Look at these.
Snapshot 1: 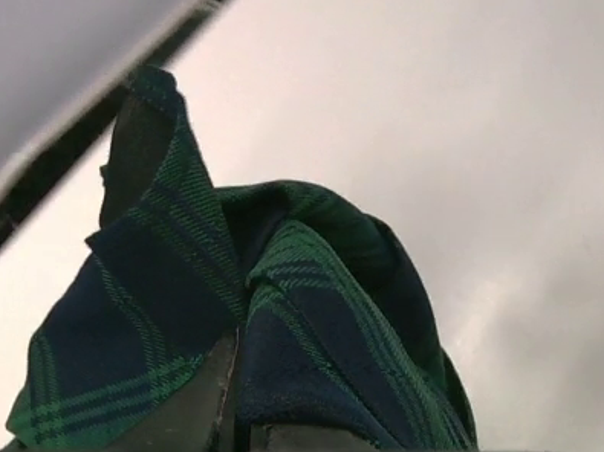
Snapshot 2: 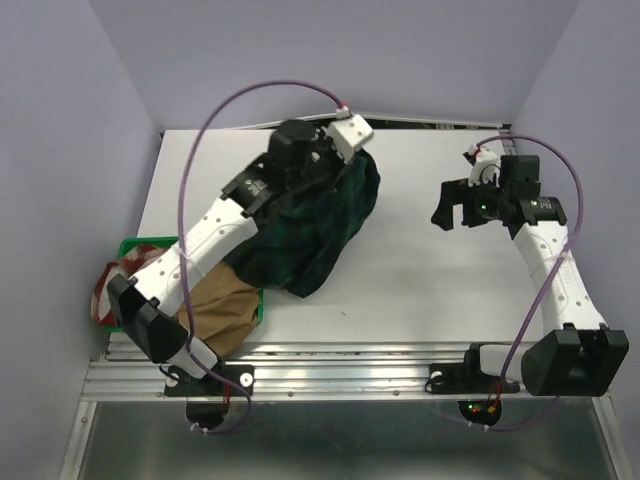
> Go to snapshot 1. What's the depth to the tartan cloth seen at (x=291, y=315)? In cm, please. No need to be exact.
13 centimeters
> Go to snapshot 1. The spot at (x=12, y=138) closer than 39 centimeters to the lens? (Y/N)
N
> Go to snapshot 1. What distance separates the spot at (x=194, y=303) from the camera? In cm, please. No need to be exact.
15 centimeters
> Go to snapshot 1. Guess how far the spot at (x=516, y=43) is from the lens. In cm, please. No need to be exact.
60 centimeters
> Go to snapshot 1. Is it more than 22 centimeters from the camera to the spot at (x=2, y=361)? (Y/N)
Y
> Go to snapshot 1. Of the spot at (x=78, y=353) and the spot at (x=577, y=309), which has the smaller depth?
the spot at (x=78, y=353)
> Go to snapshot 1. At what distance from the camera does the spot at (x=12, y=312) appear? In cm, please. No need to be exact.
56 centimeters
